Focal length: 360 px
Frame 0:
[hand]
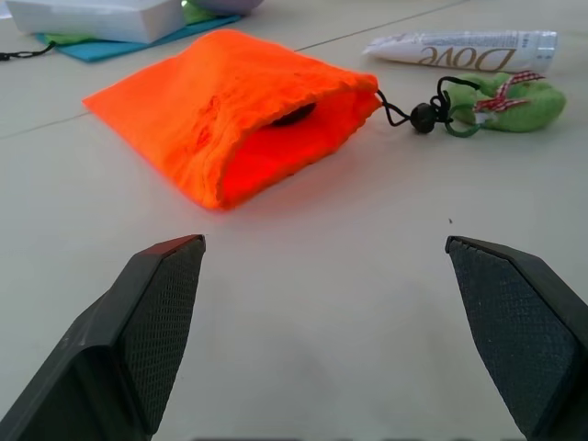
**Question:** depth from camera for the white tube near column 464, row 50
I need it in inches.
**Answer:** Approximately 11.7 inches

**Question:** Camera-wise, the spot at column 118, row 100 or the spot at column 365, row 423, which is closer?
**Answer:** The spot at column 365, row 423

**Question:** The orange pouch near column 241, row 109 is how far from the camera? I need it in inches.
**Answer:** Approximately 7.2 inches

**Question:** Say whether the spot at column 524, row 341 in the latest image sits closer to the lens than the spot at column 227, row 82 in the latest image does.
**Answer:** Yes

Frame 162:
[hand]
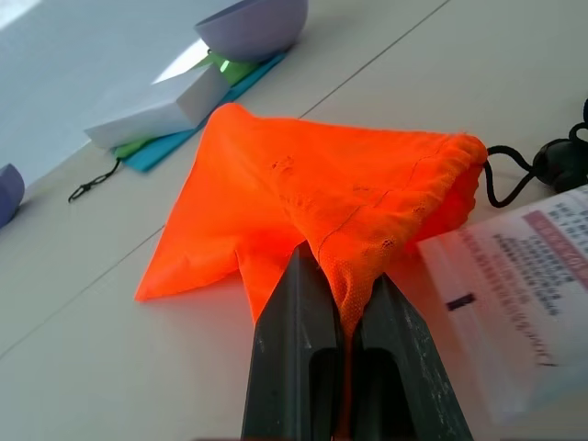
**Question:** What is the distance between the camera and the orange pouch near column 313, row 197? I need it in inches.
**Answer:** Approximately 3.9 inches

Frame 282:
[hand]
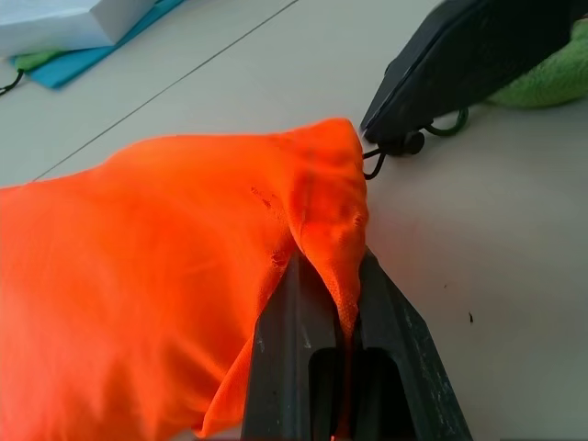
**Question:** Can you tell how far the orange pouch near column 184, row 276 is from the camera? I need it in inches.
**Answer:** Approximately 4.2 inches

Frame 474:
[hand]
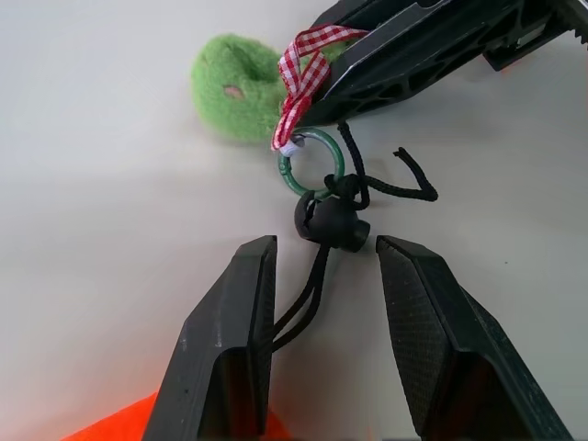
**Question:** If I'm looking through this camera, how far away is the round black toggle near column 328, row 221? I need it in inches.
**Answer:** Approximately 4.1 inches

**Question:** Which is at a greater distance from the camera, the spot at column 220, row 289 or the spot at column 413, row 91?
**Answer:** The spot at column 413, row 91

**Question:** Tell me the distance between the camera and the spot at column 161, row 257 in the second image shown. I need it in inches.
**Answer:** Approximately 7.9 inches

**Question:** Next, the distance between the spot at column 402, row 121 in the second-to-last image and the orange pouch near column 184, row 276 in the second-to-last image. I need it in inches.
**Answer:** Approximately 3.1 inches

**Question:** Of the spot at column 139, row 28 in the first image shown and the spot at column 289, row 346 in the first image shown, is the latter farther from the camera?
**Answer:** No

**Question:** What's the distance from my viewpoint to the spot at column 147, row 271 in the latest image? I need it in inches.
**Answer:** Approximately 4.1 inches

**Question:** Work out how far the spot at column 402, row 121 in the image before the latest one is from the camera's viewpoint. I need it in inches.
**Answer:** Approximately 4.3 inches

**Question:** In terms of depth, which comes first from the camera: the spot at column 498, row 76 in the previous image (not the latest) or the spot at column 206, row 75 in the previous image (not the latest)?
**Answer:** The spot at column 498, row 76 in the previous image (not the latest)

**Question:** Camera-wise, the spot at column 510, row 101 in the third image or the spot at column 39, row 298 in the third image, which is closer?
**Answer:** The spot at column 39, row 298 in the third image

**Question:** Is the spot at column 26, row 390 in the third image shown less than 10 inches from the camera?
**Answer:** Yes

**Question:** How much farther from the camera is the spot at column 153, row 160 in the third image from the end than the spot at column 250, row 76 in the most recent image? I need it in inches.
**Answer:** 10.0 inches

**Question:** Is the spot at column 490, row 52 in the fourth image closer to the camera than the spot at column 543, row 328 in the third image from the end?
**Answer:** No

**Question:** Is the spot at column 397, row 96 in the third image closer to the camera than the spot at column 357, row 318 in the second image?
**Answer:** No

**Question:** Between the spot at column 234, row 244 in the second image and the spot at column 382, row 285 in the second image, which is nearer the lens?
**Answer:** The spot at column 382, row 285 in the second image

